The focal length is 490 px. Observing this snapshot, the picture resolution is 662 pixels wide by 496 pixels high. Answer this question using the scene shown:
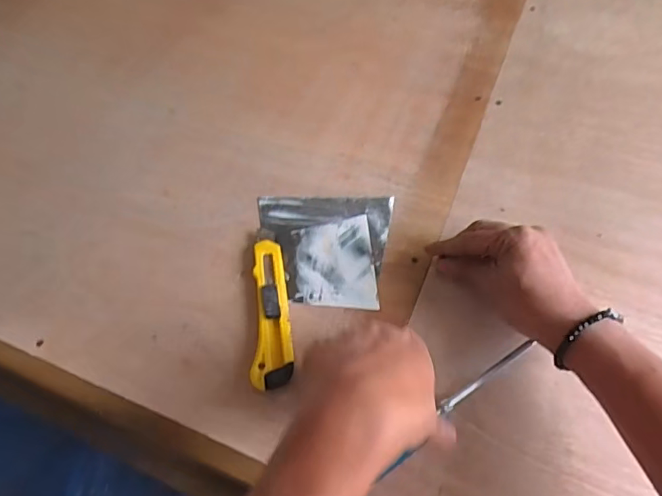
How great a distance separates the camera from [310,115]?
0.598 metres

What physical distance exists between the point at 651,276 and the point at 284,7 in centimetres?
57.1

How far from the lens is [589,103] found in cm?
58.4

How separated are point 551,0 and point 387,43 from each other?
0.255 m

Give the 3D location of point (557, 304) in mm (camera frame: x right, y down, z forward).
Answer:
(171, 42, 368)

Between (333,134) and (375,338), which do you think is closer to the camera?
(375,338)

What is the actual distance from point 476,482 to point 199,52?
0.590 m

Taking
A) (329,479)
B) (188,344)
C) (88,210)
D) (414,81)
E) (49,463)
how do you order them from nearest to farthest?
(329,479), (188,344), (88,210), (414,81), (49,463)

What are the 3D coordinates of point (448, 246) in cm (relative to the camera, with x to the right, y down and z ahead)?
(10.9, -0.2, 44.9)

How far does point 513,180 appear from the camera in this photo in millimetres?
533

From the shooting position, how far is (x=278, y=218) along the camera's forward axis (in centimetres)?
51.9

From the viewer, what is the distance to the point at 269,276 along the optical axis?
1.544 feet

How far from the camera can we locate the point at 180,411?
0.401 m

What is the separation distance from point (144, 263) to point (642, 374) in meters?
0.434

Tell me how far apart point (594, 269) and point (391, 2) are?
0.473 metres

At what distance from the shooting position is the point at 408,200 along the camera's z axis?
52.6cm

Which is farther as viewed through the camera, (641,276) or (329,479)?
(641,276)

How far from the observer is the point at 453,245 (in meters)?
0.445

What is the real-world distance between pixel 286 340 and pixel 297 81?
1.162 ft

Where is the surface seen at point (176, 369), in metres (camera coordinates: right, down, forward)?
(-0.136, 0.107, 0.430)

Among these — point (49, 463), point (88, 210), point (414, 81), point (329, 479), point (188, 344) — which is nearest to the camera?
point (329, 479)

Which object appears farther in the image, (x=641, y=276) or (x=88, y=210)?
(x=88, y=210)

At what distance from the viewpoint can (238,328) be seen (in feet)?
1.496
